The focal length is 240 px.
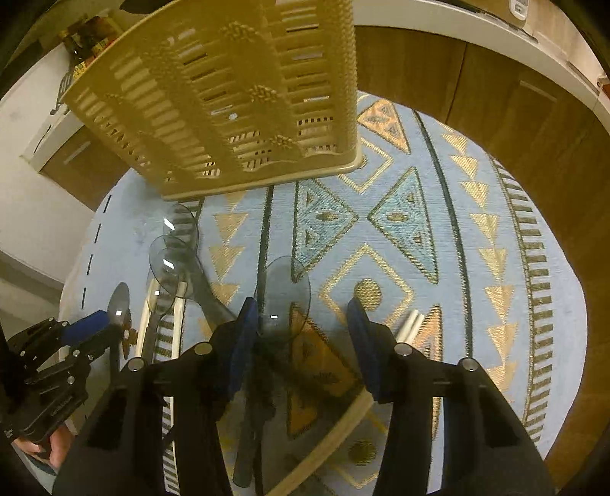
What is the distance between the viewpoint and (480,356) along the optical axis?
10.3cm

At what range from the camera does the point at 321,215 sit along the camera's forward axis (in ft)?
0.510

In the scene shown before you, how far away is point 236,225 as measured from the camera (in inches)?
6.54

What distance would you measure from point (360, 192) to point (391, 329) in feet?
0.304

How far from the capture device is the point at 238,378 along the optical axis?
75 mm

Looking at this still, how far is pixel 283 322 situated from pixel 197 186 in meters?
0.127

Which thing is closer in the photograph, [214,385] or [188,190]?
[214,385]

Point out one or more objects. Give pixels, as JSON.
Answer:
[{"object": "clear spoon", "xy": [282, 301]}]

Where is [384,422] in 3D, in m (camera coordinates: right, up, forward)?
(0.047, -0.102, 0.103)

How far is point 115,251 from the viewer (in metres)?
0.188

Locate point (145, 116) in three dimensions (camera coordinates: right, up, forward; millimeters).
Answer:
(-95, 79, 100)

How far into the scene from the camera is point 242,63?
0.268 ft

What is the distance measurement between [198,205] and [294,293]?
0.112 meters

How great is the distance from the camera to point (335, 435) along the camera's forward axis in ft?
0.339

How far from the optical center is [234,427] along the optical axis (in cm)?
11.5

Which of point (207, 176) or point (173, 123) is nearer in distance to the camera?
point (173, 123)

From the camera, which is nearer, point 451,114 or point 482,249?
point 482,249

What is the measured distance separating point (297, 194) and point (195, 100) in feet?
0.314
